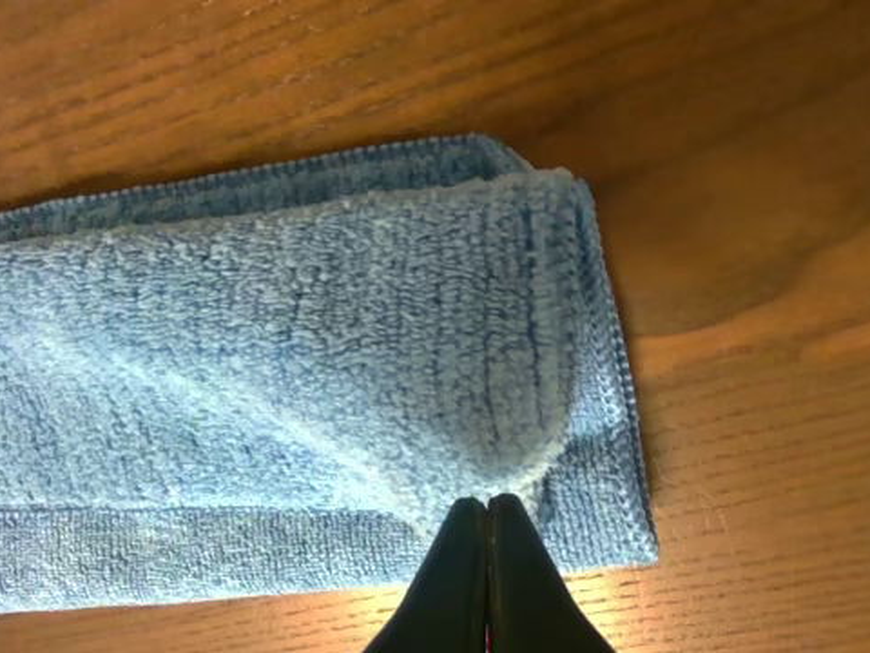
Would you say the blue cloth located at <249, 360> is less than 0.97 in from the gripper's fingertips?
No.
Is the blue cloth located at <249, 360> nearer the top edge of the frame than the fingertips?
Yes.
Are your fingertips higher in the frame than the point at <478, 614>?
Yes.
